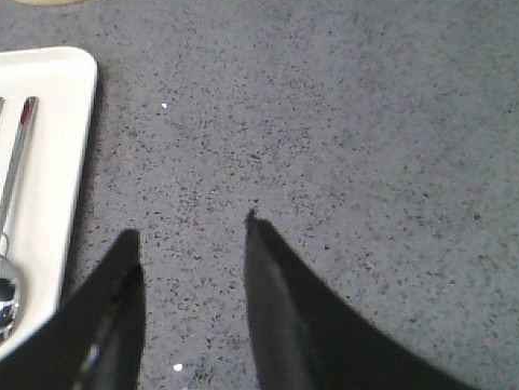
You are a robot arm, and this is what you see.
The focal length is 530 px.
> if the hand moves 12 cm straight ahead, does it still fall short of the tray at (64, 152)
Yes.
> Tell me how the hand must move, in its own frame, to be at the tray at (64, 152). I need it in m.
Left by 0.085 m; down by 0.076 m; forward by 0.227 m.
